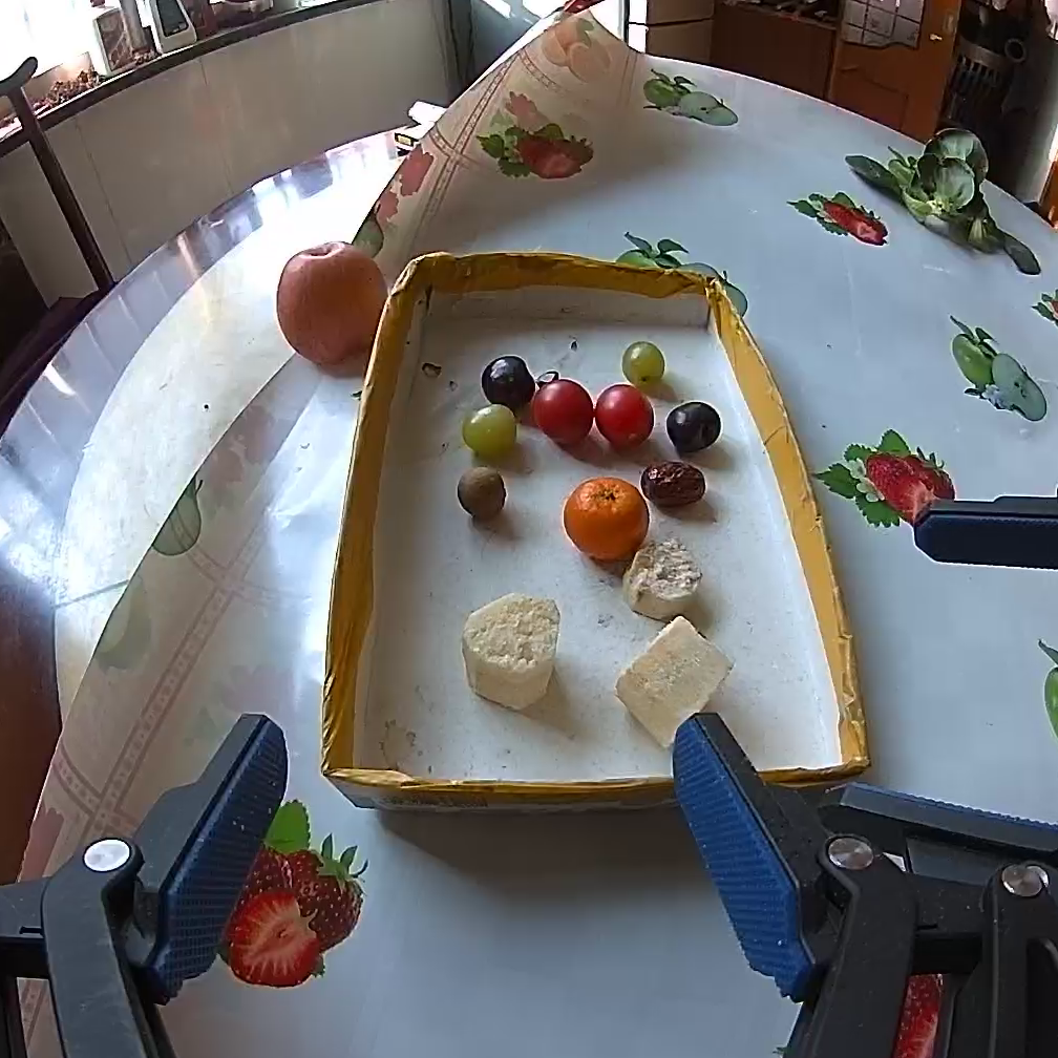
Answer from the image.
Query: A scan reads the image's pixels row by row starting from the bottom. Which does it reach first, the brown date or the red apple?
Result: the brown date
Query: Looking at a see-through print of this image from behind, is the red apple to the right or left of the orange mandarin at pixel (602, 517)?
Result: right
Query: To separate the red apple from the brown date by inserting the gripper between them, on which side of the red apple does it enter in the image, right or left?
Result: right
